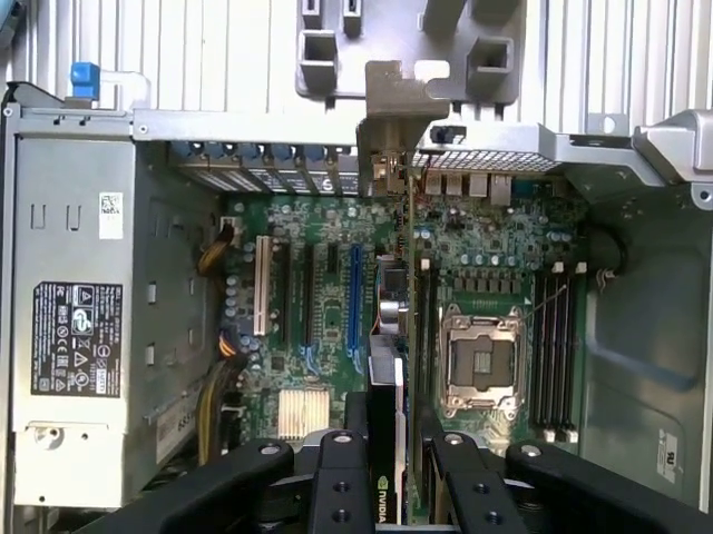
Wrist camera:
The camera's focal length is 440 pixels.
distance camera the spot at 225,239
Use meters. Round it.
0.33
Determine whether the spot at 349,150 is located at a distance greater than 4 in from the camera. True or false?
true
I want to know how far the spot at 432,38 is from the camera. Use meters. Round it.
0.40
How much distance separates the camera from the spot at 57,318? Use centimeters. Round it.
25
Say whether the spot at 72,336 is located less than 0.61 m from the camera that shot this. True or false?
true
